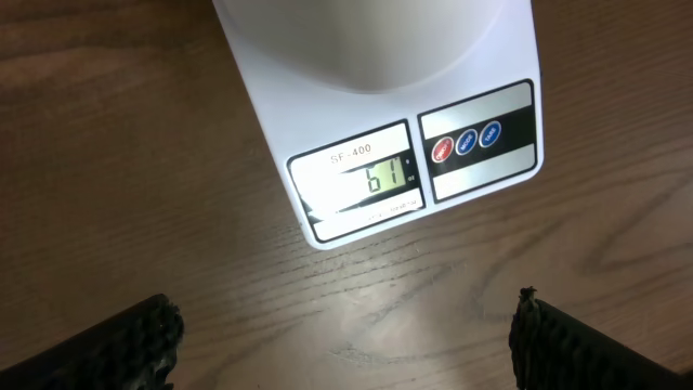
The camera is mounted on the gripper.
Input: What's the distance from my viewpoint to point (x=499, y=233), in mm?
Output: Its depth is about 241 mm.
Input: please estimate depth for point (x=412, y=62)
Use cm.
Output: It's roughly 16.5 cm from the lens.
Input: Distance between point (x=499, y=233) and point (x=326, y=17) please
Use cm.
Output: Just about 17.7 cm.
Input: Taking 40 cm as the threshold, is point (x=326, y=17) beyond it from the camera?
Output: No.
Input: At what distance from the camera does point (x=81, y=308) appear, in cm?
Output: 21.3 cm.
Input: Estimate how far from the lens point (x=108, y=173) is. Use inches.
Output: I'd estimate 7.6 in.
